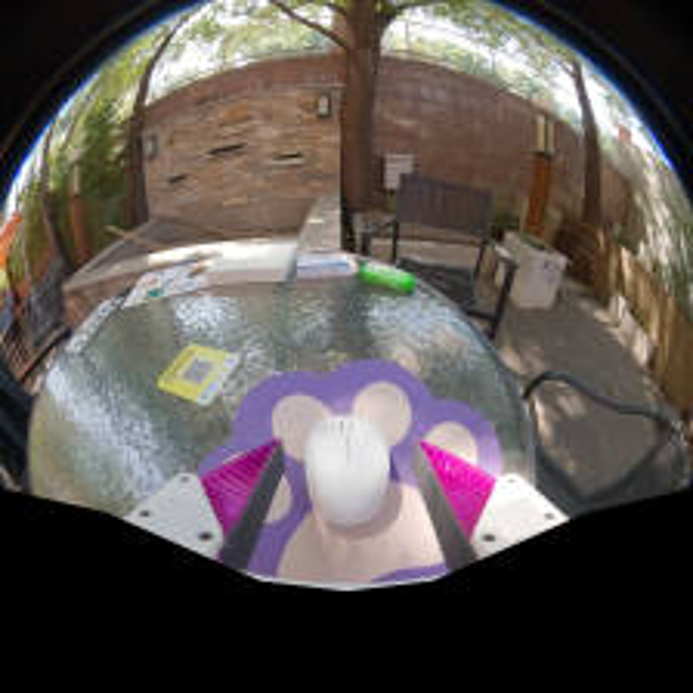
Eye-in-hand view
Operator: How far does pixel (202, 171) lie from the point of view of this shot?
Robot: The camera is 237.4 centimetres from pixel (202, 171).
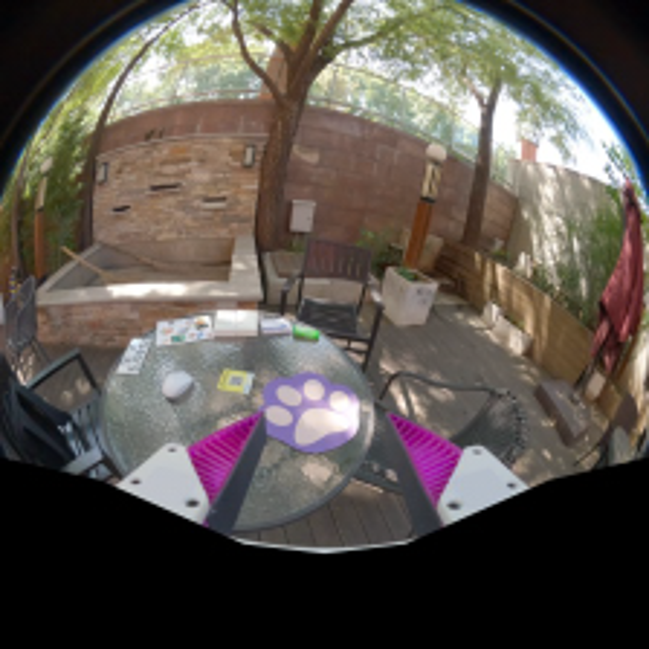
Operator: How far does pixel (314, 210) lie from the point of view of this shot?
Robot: The camera is 335.7 centimetres from pixel (314, 210).
